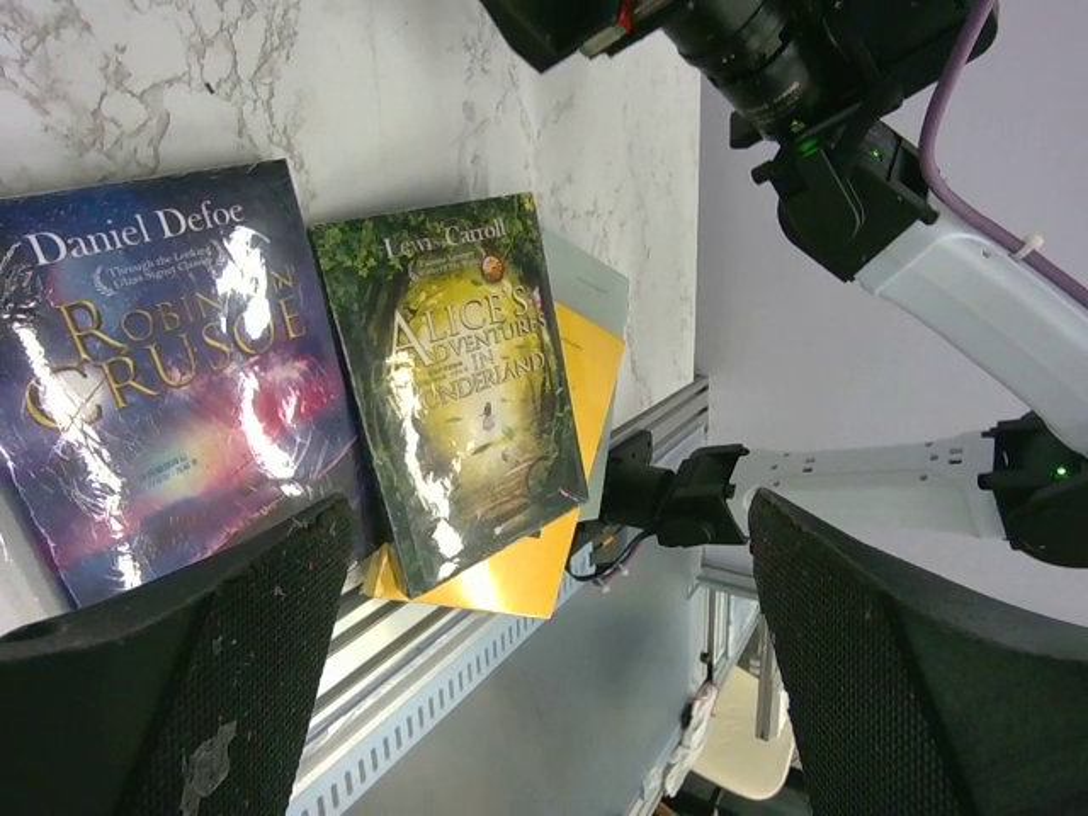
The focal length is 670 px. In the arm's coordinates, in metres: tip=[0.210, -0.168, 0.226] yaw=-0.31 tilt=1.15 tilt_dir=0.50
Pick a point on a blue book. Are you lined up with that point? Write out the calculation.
Blue book: pixel (179, 415)
Where the gripper would land if it went straight down: (116, 416)
Gap right in the picture ≈ 0.024 m
Gap up in the picture ≈ -0.003 m
Picture right, in the arm's axes = (cos(yaw), sin(yaw)) = (cos(-0.31), sin(-0.31)) = (0.952, -0.305)
Picture up, in the arm's axes = (-sin(yaw), cos(yaw)) = (0.305, 0.952)
Move = gap right * picture right + gap up * picture up = 0.024 * (0.952, -0.305) + (-0.003) * (0.305, 0.952) = (0.022, -0.010) m
New position = tip + move = (0.210, -0.168) + (0.022, -0.010) = (0.232, -0.178) m
Length of the move = sqrt(0.022^2 + (-0.010)^2) = 0.024 m
Lined up (within 0.02 m)? 0.024 >= 0.02, so no
